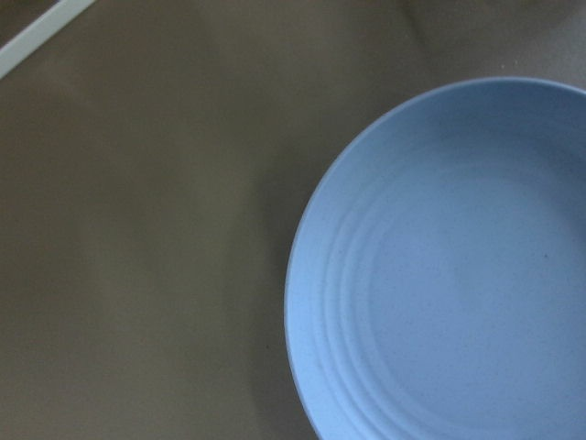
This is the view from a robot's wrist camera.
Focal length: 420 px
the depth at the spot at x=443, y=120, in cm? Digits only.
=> 22.4
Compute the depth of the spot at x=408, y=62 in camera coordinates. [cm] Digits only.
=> 24.7
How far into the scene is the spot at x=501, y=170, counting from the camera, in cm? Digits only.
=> 23.7
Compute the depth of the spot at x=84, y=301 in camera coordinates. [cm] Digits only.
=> 22.8
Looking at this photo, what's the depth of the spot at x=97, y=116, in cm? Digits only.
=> 23.7
